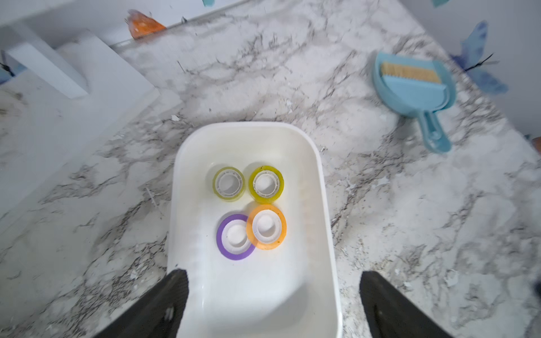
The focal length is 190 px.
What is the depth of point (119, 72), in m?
0.268
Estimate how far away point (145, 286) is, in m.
0.222
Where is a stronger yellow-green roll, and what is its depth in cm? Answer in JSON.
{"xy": [265, 183], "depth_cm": 25.8}
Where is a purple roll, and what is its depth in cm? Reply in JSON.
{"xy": [234, 237], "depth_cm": 23.9}
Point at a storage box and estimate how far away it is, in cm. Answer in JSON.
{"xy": [258, 295], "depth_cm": 22.9}
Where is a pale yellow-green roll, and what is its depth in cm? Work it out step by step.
Pixel: (229, 183)
Endpoints: (228, 166), (228, 200)
Span in pixels = 200 - 166 = 34 px
True span ≈ 4.2 cm
Distance = focal length * true span / span in pixels = 190 * 4.2 / 34 = 23.5 cm
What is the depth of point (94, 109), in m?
0.252
